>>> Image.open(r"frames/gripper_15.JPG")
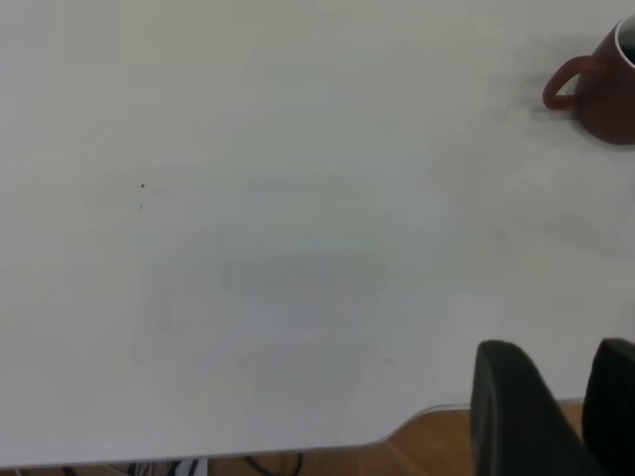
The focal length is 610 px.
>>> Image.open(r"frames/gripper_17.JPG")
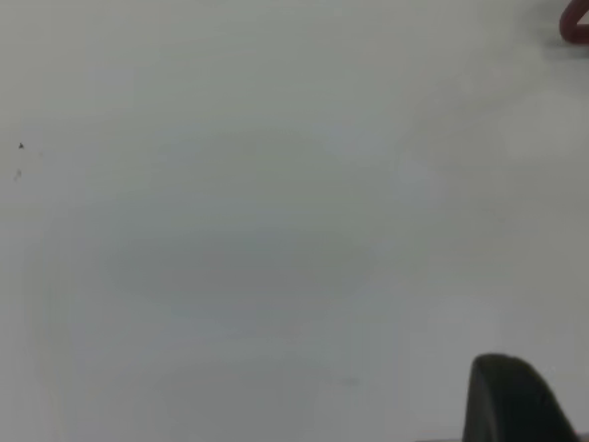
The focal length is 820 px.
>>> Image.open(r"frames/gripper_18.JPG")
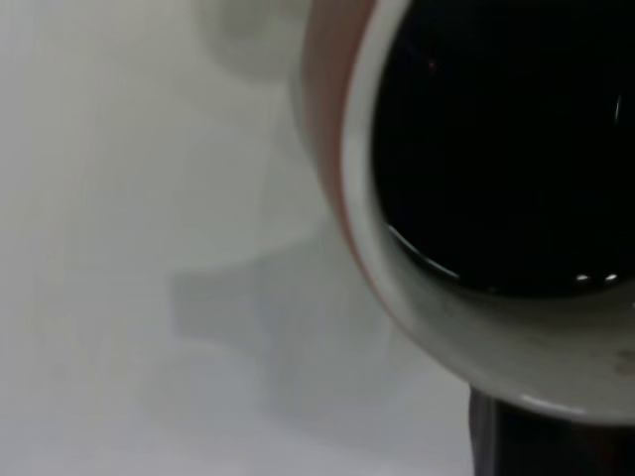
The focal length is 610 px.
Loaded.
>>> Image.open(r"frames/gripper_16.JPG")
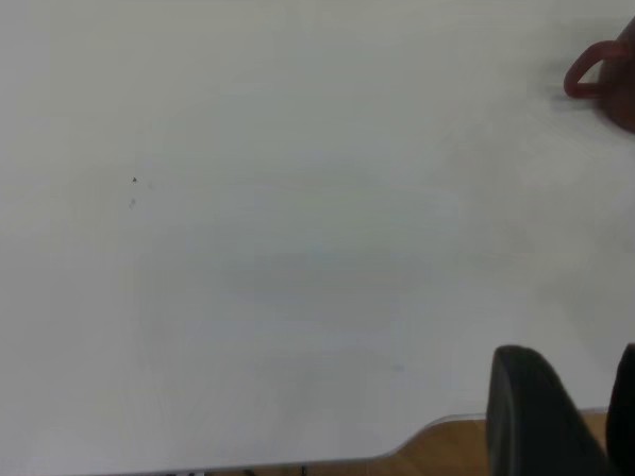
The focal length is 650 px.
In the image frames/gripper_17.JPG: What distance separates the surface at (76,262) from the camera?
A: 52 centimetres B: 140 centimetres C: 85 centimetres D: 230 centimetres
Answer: A: 52 centimetres
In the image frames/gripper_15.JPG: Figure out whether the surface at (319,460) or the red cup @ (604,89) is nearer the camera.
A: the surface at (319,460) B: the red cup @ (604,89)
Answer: B: the red cup @ (604,89)
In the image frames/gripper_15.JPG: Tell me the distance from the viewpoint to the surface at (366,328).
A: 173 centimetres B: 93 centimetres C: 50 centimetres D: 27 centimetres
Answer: C: 50 centimetres
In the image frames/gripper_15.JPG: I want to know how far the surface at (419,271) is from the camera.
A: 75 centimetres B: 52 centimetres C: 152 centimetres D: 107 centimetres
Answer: B: 52 centimetres
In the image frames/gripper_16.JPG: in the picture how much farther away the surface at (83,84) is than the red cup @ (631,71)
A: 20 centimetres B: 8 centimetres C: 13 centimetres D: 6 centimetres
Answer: B: 8 centimetres
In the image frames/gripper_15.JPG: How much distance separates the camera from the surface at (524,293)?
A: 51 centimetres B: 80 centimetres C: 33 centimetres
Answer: A: 51 centimetres
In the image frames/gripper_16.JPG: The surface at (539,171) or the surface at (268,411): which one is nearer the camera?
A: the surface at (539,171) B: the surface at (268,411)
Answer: B: the surface at (268,411)
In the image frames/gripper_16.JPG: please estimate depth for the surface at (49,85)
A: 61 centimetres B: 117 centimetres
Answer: A: 61 centimetres
